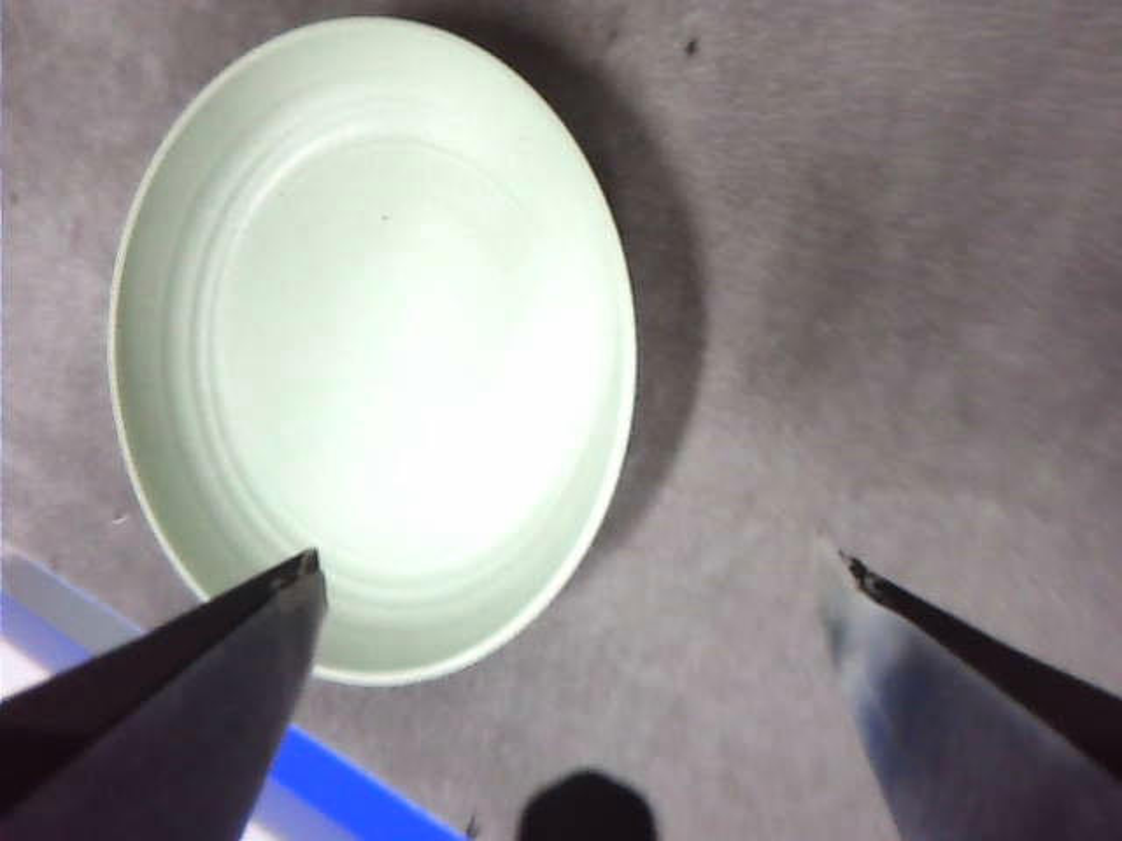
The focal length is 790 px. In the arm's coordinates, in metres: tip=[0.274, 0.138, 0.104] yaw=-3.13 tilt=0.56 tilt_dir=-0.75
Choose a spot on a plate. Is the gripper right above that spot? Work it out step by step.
Plate: pixel (370, 335)
Going straight down, the gripper lands at: (713, 514)
Offset right in the image ≈ -0.112 m
Offset up in the image ≈ 0.052 m
Image right, in the arm's axes = (cos(yaw), sin(yaw)) = (cos(-3.13), sin(-3.13)) = (-1.000, -0.012)
Image up, in the arm's axes = (-sin(yaw), cos(yaw)) = (0.012, -1.000)
Move = offset right × image right + offset up × image up = -0.112 × (-1.000, -0.012) + 0.052 × (0.012, -1.000) = (0.113, -0.051) m
Goal = tip + move = (0.274, 0.138) + (0.113, -0.051) = (0.387, 0.087) m
Distance to move = √(0.113² + (-0.051)²) = 0.124 m
Lined up (within 0.02 m)? 0.124 ≥ 0.02, so no
